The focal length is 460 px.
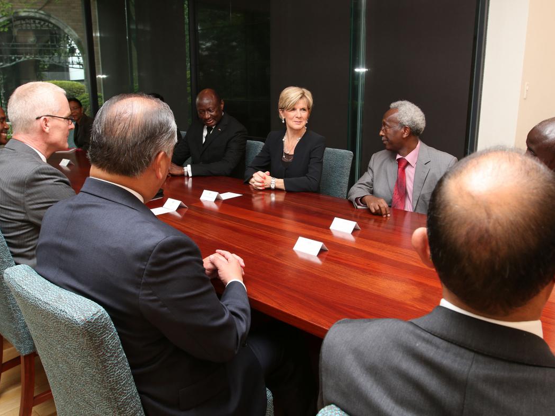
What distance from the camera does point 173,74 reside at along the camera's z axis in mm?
6927

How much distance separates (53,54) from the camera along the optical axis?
7188 mm

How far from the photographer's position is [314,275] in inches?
68.5

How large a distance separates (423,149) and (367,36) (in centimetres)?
221

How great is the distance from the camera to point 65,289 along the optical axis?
1.18 meters

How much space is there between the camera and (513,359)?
26.4 inches

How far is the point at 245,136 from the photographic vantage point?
454cm

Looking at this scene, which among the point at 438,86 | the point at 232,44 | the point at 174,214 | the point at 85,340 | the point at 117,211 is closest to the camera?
the point at 85,340

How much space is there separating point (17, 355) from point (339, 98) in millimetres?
3779

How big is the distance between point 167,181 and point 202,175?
1.15 ft

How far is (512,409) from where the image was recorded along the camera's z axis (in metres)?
0.65

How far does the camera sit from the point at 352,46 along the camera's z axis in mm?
4834

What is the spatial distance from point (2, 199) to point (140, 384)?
1350 millimetres

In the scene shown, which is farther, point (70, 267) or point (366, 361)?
point (70, 267)

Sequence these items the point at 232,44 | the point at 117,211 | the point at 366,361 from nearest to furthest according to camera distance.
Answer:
the point at 366,361 < the point at 117,211 < the point at 232,44

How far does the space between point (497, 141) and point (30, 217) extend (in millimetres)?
4206

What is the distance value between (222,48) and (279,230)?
4520 millimetres

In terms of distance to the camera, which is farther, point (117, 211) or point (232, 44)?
point (232, 44)

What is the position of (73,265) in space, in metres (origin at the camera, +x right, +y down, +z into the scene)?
(-0.55, 0.16, 1.25)

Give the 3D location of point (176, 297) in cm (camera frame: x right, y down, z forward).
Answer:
(-25, 22, 116)

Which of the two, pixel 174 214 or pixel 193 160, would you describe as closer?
pixel 174 214

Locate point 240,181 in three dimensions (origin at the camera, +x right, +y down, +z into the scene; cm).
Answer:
(-29, -21, 371)

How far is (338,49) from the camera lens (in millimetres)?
4942
